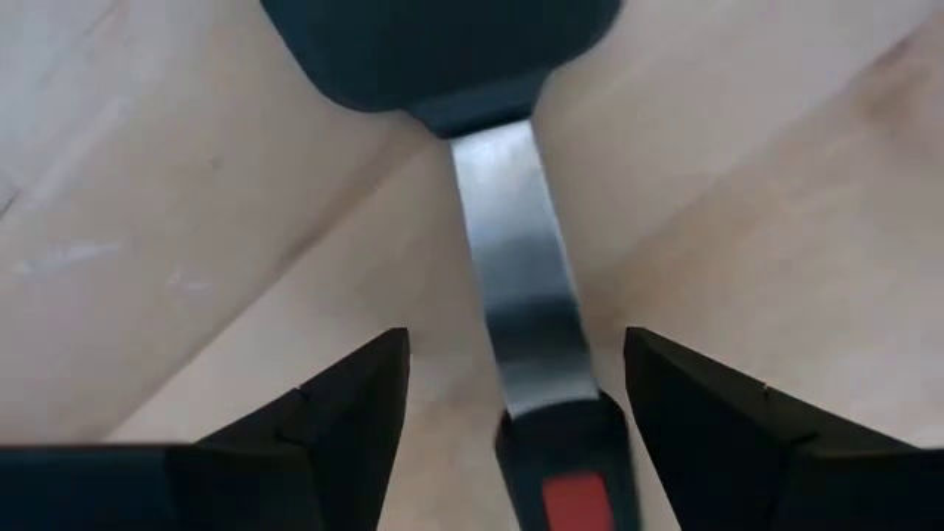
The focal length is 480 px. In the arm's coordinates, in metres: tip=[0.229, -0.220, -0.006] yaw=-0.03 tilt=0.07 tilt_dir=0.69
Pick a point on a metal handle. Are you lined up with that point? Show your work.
Metal handle: at (515, 288)
Spot straight below the gripper: (519, 353)
Offset right in the image ~ -0.002 m
Offset up in the image ~ 0.018 m
Image right, in the arm's axes = (cos(yaw), sin(yaw)) = (cos(-0.03), sin(-0.03)) = (1.000, -0.030)
Image up, in the arm's axes = (-sin(yaw), cos(yaw)) = (0.030, 1.000)
Move = offset right * image right + offset up * image up = -0.002 * (1.000, -0.030) + 0.018 * (0.030, 1.000) = (-0.001, 0.018) m
New position = tip + move = (0.229, -0.220) + (-0.001, 0.018) = (0.228, -0.202) m
Distance to move = sqrt((-0.001)**2 + 0.018**2) = 0.018 m
Lined up (within 0.02 m)? 0.018 < 0.02, so yes
